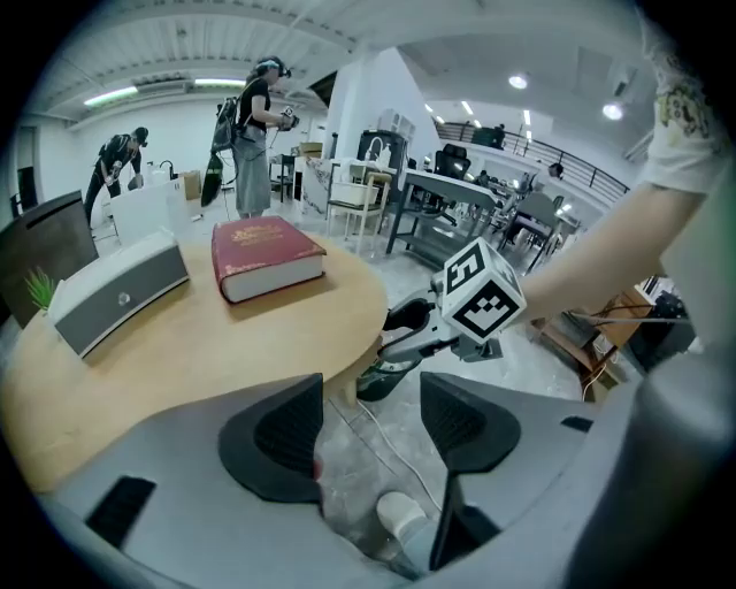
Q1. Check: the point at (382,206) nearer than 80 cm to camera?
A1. no

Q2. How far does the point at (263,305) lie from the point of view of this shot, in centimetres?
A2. Somewhere near 22.6 cm.

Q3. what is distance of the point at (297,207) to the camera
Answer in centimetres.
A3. 240.9 cm from the camera.

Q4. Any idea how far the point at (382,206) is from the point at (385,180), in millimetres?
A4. Approximately 312 mm.

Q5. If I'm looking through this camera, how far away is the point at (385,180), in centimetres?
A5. About 114.6 cm.

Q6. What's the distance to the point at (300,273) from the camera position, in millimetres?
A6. About 274 mm from the camera.

